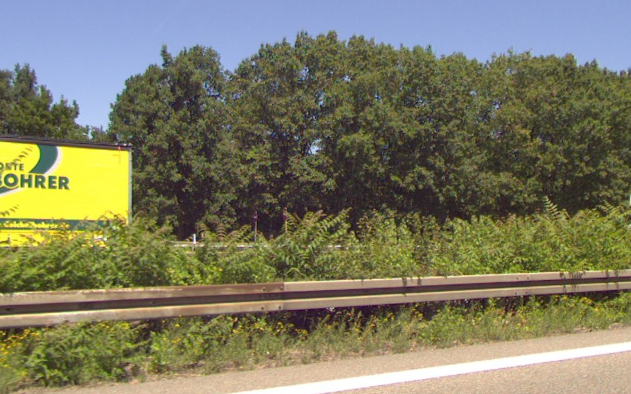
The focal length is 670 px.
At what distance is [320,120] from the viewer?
193 ft

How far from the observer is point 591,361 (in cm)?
706

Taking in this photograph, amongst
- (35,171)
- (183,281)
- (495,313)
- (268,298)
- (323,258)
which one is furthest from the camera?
(35,171)

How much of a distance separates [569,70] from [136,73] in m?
41.3

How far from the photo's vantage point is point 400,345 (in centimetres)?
736

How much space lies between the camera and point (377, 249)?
879 centimetres

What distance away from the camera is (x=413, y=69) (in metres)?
59.8

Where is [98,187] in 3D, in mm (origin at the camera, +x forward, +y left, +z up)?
(18507, 6102, 249)

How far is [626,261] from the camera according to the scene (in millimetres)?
11190

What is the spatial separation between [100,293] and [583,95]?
60607 millimetres

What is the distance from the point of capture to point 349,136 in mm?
54053

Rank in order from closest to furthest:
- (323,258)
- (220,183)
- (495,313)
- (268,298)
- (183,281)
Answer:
(183,281)
(268,298)
(323,258)
(495,313)
(220,183)

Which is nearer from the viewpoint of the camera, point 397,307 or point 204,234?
point 204,234

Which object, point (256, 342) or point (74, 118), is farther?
point (74, 118)

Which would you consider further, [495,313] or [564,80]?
[564,80]

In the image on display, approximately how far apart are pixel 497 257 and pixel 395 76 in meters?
50.4

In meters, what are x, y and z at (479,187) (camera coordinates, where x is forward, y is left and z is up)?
(68.69, -16.31, 0.93)

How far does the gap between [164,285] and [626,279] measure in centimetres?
776

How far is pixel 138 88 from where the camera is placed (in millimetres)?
58182

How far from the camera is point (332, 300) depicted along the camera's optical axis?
7.71 meters

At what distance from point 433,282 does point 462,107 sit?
177 ft

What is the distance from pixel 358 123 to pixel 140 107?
1833cm

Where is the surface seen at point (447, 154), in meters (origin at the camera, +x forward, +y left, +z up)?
(61.27, -11.72, 3.67)
